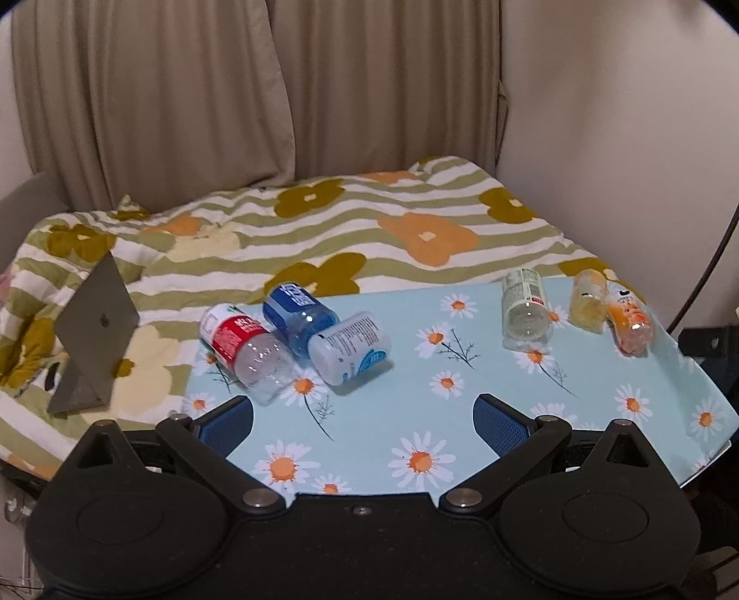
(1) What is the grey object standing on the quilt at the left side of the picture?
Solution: An open laptop
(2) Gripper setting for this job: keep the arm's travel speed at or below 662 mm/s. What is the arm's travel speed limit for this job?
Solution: 662 mm/s
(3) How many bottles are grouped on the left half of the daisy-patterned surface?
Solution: Three
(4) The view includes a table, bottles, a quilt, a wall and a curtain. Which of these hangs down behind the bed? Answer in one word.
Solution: Curtain
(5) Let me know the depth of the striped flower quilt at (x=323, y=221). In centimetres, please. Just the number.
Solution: 99.1
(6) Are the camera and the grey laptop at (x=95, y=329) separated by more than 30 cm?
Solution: Yes
